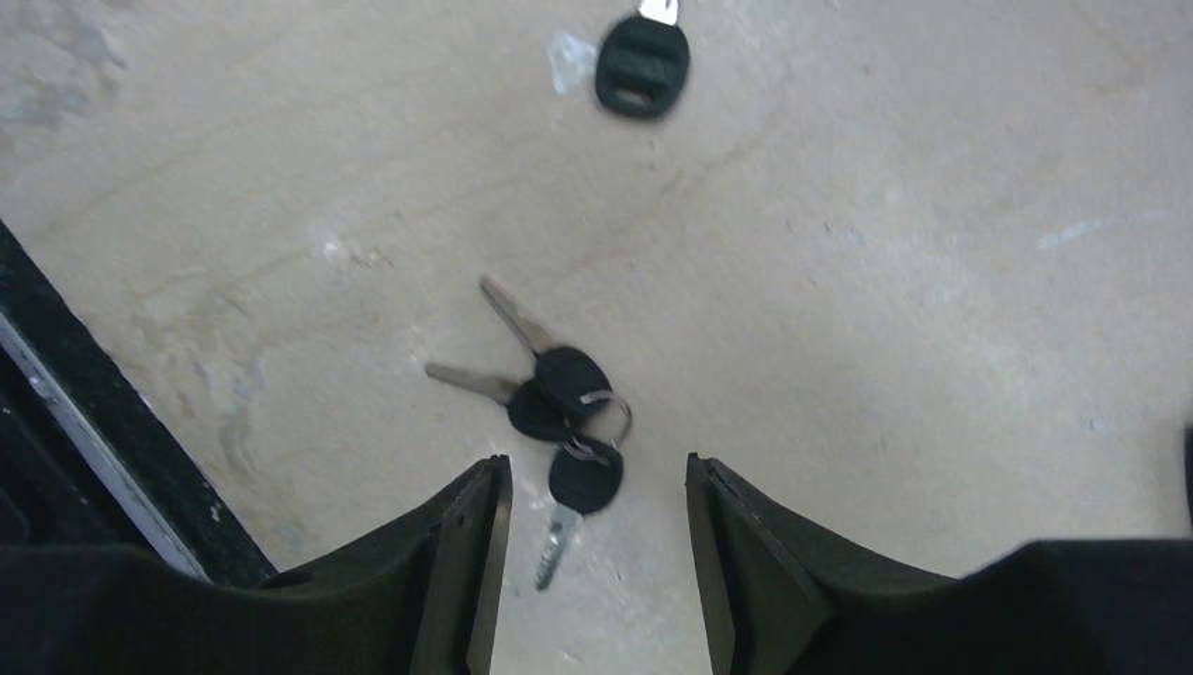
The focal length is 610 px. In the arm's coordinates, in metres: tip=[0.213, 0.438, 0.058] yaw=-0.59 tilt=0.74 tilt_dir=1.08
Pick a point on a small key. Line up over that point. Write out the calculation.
Small key: at (585, 478)
Going straight down, the gripper lands at: (610, 460)
Error right in the image ≈ -0.008 m
Error up in the image ≈ -0.006 m
Image right, in the arm's axes = (cos(yaw), sin(yaw)) = (cos(-0.59), sin(-0.59)) = (0.831, -0.556)
Image up, in the arm's axes = (-sin(yaw), cos(yaw)) = (0.556, 0.831)
Move = error right × image right + error up × image up = -0.008 × (0.831, -0.556) + (-0.006) × (0.556, 0.831) = (-0.010, -0.001) m
Goal = tip + move = (0.213, 0.438) + (-0.010, -0.001) = (0.203, 0.437) m
Length of the move = √((-0.010)² + (-0.001)²) = 0.010 m
Lined up to begin with (within 0.02 m)? 0.010 < 0.02, so yes
